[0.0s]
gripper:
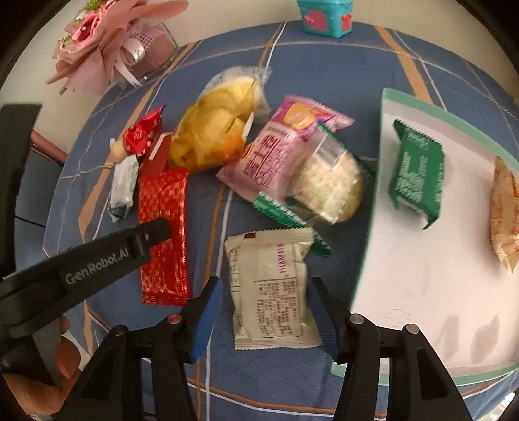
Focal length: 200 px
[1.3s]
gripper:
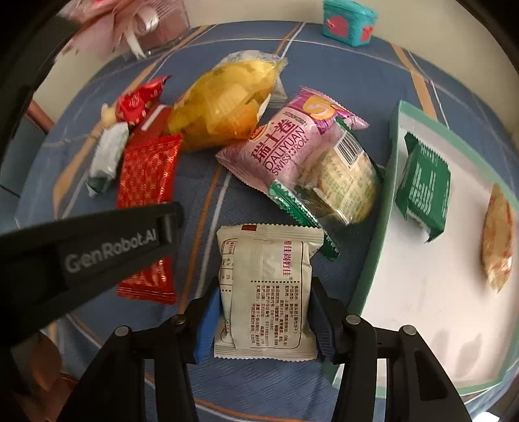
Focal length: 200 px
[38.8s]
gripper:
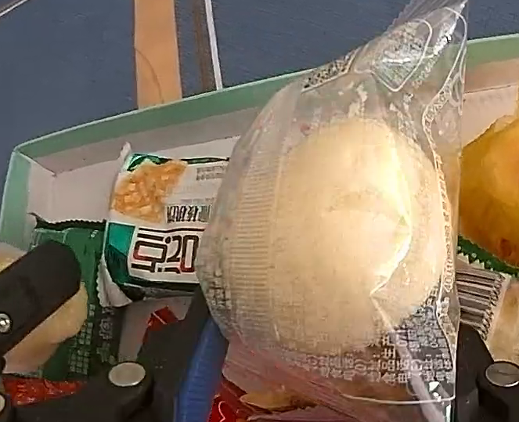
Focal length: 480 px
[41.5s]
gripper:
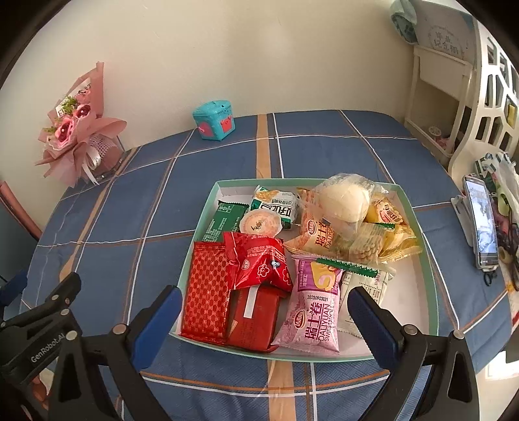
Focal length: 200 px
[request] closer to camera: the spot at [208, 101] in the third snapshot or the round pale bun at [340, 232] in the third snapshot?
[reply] round pale bun at [340, 232] in the third snapshot
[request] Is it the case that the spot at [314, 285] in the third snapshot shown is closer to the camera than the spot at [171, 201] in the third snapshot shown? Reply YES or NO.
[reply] YES.
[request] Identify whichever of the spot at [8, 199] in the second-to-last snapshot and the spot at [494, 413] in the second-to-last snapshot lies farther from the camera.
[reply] spot at [8, 199] in the second-to-last snapshot
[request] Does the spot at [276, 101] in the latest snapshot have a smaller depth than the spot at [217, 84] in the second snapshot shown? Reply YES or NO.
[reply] NO.
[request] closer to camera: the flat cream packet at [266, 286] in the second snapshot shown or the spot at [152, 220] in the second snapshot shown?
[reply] spot at [152, 220] in the second snapshot shown
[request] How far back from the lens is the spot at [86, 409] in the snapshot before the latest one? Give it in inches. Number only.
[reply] 2.9
